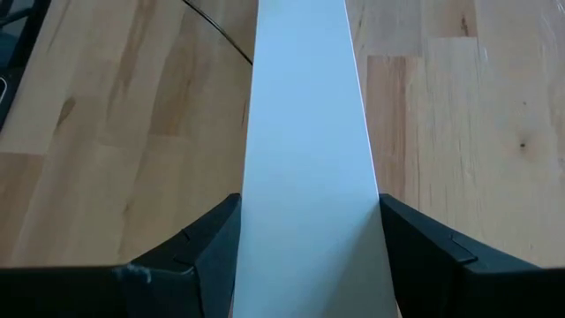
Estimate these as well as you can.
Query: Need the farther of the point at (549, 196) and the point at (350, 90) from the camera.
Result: The point at (549, 196) is farther.
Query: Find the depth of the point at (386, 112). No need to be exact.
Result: 22 centimeters from the camera.
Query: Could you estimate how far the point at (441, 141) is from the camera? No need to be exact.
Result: Somewhere near 21 centimeters.
